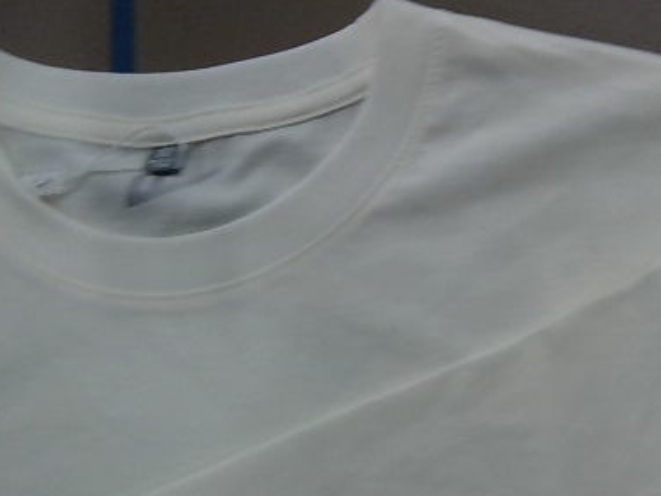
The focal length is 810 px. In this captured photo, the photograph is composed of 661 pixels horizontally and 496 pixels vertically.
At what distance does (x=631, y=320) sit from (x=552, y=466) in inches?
2.09

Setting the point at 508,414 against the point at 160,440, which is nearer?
the point at 508,414

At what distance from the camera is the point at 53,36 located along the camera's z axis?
1.090ft

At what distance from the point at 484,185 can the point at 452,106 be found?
0.031 meters

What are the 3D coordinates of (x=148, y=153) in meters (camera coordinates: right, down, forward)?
(-0.068, -0.036, 0.314)

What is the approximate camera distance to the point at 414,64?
0.289m

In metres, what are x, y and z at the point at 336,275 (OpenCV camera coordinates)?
(0.002, 0.010, 0.287)

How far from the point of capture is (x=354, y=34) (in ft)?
0.975

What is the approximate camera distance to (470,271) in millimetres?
275

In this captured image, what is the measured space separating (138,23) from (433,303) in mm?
159

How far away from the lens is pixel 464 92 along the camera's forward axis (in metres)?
0.283

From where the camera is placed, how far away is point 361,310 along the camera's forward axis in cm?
28.3

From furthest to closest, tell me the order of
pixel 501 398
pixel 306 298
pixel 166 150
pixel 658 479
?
pixel 166 150
pixel 306 298
pixel 501 398
pixel 658 479

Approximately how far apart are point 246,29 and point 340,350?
0.126 meters

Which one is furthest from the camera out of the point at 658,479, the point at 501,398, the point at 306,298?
the point at 306,298

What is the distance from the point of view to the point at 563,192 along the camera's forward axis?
269 millimetres

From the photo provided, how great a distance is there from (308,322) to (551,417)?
89 millimetres

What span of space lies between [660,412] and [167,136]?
20.0 centimetres

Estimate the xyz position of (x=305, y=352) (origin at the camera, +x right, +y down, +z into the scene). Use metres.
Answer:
(-0.009, 0.036, 0.287)

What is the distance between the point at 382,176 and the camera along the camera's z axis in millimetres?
288

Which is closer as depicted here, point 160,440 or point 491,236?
point 491,236

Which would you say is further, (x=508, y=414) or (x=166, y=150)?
(x=166, y=150)

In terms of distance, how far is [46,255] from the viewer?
0.320 metres
